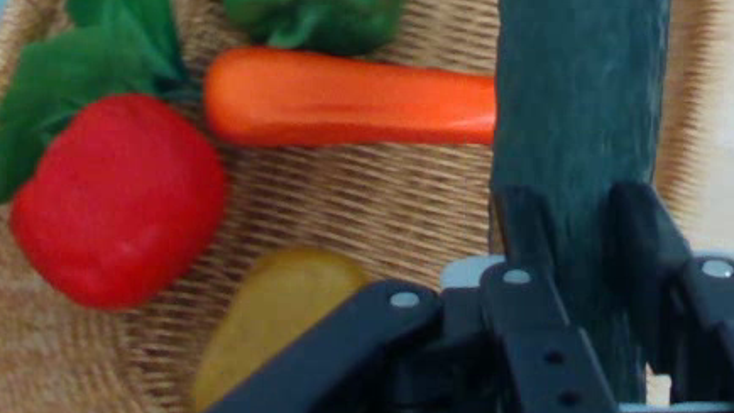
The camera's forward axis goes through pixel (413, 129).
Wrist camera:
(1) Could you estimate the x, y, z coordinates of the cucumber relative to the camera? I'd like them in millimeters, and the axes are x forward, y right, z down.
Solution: (189, 33, -22)
